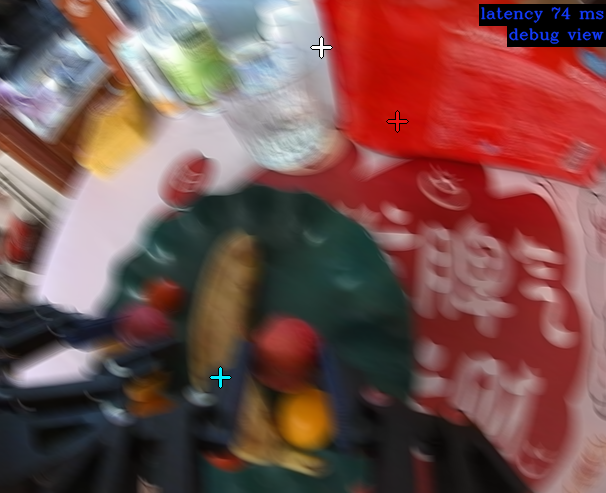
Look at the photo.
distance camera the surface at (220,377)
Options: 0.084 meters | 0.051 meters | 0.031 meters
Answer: 0.084 meters
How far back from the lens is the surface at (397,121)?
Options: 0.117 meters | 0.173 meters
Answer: 0.173 meters
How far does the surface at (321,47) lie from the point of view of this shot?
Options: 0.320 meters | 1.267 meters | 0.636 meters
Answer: 0.320 meters
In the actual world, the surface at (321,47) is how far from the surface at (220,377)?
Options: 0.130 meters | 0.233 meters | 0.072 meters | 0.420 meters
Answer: 0.420 meters
